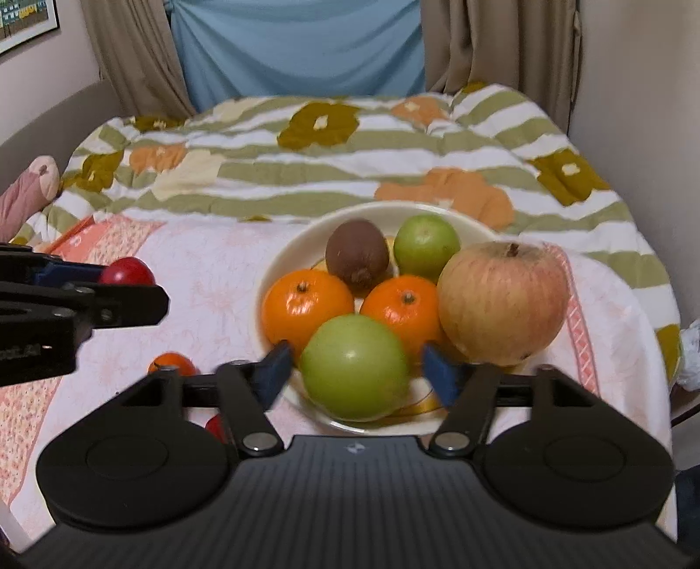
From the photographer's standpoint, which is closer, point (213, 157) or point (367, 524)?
point (367, 524)

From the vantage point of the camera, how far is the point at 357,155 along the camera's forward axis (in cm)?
74.6

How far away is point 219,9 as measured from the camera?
1.01 meters

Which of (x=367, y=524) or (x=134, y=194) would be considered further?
(x=134, y=194)

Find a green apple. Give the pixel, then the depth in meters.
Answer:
(355, 367), 0.127 meters

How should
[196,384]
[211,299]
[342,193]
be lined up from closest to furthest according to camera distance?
[196,384]
[211,299]
[342,193]

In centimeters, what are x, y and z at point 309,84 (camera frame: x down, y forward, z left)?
(-83.6, 128.5, 20.4)

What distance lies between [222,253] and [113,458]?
28.6cm

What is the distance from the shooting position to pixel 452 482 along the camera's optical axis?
1.78 inches

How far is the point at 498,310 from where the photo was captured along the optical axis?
0.440 feet

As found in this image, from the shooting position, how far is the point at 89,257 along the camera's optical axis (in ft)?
1.10

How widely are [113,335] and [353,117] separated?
0.78m

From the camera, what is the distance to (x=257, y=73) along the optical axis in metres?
1.26

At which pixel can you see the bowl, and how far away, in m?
[280,258], 0.250 m

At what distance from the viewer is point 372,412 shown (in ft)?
0.42

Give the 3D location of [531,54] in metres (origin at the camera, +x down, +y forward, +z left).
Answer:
(-0.822, 0.894, -0.668)

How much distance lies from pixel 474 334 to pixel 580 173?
28.40 inches

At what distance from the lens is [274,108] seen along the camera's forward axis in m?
0.99

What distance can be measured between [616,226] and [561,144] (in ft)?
1.24
